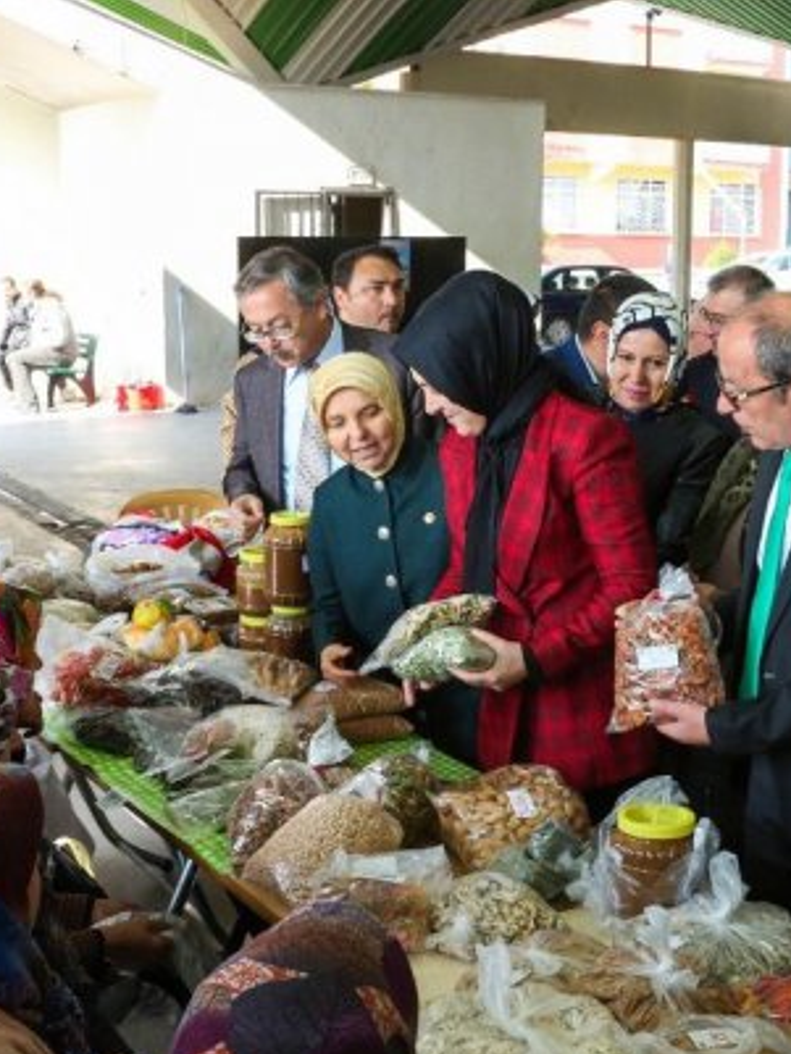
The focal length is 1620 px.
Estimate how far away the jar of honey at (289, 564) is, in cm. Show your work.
Endpoints: (286, 510), (288, 607)
True size: about 21.1 cm
Apparent size = sqrt((288 - 286)^2 + (607 - 510)^2) = 97 px
Distance from the camera = focal length * true size / apparent size = 1620 * 21.1 / 97 = 352.4 cm
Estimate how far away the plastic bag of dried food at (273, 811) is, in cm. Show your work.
Endpoints: (231, 853), (318, 773)
True size: about 19.6 cm
Apparent size = sqrt((318 - 231)^2 + (853 - 773)^2) = 118 px
Distance from the camera = focal length * true size / apparent size = 1620 * 19.6 / 118 = 269.1 cm
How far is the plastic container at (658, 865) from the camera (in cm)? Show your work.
Endpoints: (633, 800), (633, 915)
True size: about 16.2 cm
Apparent size = 915 - 800 = 115 px
Distance from the camera = focal length * true size / apparent size = 1620 * 16.2 / 115 = 228.2 cm
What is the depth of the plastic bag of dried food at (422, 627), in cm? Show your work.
Endpoints: (362, 665), (495, 601)
True size: about 28.0 cm
Apparent size = sqrt((495 - 362)^2 + (665 - 601)^2) = 148 px
Distance from the camera = focal length * true size / apparent size = 1620 * 28.0 / 148 = 306.5 cm
